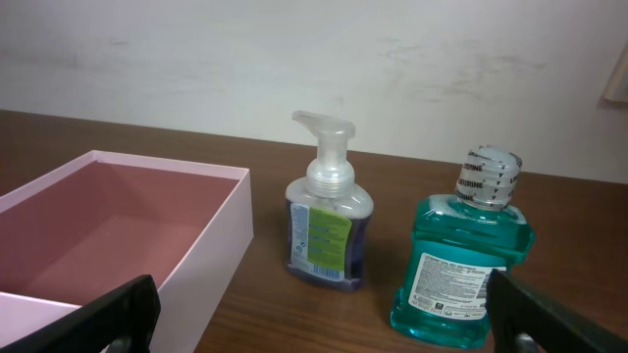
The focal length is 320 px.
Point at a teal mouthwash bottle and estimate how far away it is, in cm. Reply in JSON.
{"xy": [472, 231], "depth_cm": 20.8}
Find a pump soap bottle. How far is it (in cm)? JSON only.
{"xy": [328, 202], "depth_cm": 27.0}
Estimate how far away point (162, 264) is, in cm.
33.7
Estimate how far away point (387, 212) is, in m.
0.441
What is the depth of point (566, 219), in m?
0.447
